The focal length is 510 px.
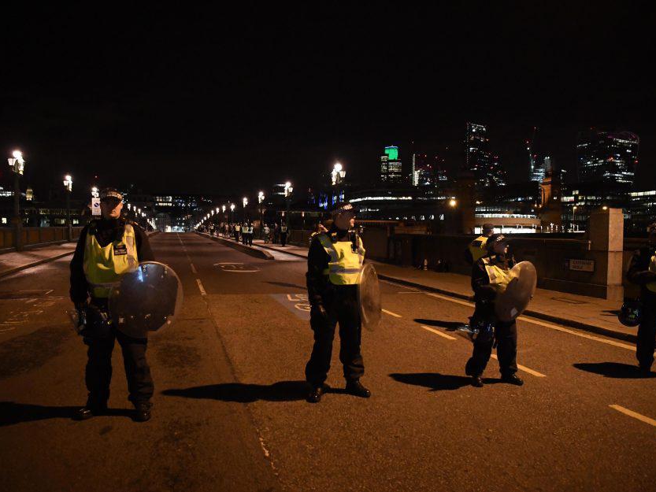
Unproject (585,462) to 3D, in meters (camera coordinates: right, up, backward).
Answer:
(1.94, -1.63, -3.80)

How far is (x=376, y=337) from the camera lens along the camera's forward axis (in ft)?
26.8

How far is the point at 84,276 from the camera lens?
179 inches

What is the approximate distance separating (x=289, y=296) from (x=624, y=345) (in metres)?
7.80

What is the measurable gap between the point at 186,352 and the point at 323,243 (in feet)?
10.5

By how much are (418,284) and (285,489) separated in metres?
12.4

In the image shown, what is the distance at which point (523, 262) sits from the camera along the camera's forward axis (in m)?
5.74

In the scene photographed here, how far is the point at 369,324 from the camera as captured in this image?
536 cm

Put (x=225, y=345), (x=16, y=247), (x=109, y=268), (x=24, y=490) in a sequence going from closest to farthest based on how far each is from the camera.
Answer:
(x=24, y=490) → (x=109, y=268) → (x=225, y=345) → (x=16, y=247)

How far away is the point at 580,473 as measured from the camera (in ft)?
11.9

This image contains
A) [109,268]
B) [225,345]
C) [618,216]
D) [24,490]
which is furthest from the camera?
[618,216]

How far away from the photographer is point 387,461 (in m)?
3.77

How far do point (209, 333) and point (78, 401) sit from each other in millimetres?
3415

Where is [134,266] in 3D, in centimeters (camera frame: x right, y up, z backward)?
(-173, -18, -459)

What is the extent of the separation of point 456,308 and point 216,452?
27.5ft

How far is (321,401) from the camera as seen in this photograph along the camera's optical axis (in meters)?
5.10

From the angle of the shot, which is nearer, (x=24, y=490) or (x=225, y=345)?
(x=24, y=490)

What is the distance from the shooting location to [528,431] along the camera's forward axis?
436 cm

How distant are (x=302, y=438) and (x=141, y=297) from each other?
6.06ft

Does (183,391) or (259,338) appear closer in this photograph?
(183,391)

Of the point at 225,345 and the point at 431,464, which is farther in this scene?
the point at 225,345

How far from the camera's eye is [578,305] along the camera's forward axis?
36.1ft

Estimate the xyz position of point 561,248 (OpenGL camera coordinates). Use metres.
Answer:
(6.22, -0.07, -13.47)
